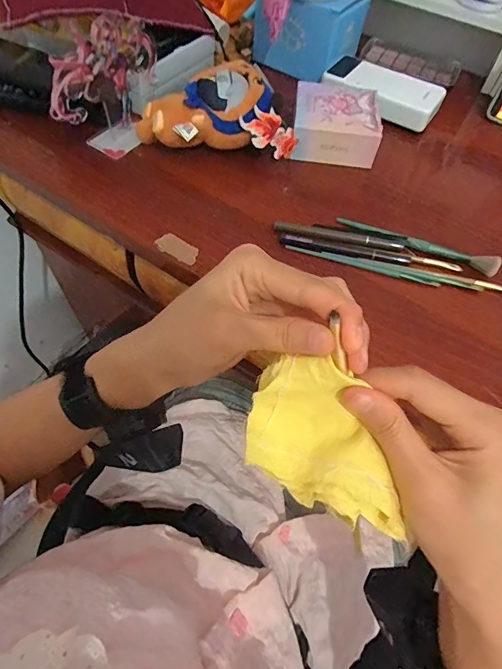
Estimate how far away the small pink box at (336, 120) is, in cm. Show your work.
Endpoints: (293, 126), (382, 126)
Physical size ≈ 10.4 cm
Size in the image = 382 - 293 = 89 px
Focal length ≈ 400 px
Distance = focal length · physical size / size in the image = 400 · 10.4 / 89 = 46.7 cm
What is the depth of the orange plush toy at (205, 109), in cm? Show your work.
Endpoints: (134, 126), (296, 143)
Physical size ≈ 17.5 cm
Size in the image = √((296 - 134)² + (143 - 126)²) = 163 px
Distance = focal length · physical size / size in the image = 400 · 17.5 / 163 = 42.9 cm
